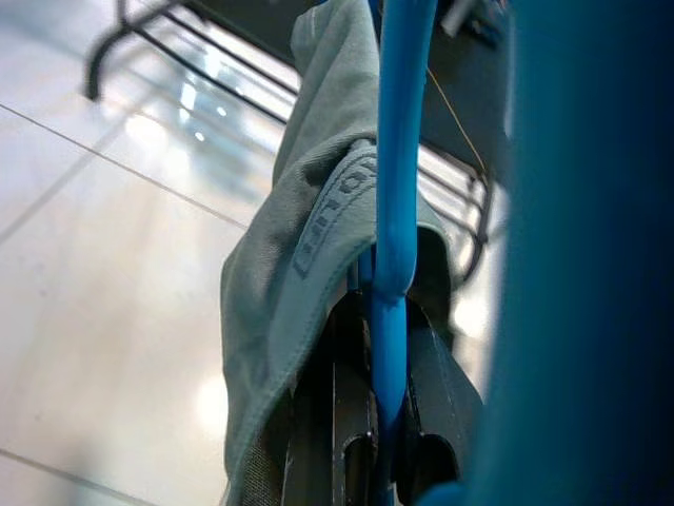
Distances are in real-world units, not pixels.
The direct distance between the spot at [304, 19] and the spot at [256, 485] works out to 25.0 cm.
From the viewpoint of this photo, the spot at [504, 400] is 6.3 cm away.
Taking the spot at [619, 468] as the reference, the spot at [52, 276] is farther away by 66.3 cm.
distance from the spot at [52, 276] to the spot at [290, 185] is roughly 75.4 cm
